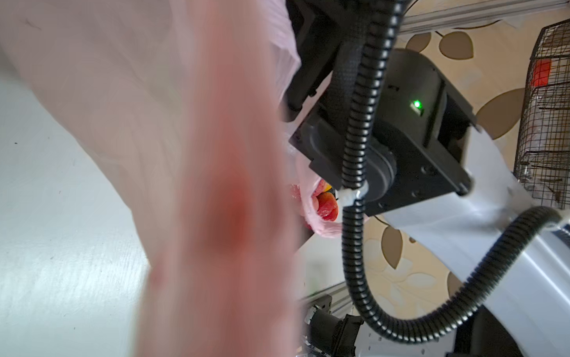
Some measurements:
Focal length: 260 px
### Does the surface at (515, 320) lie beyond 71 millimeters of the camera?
Yes.

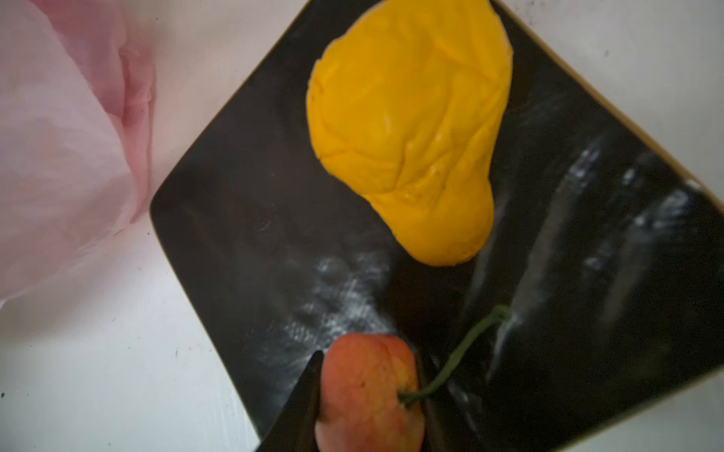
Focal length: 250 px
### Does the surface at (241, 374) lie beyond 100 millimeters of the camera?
Yes.

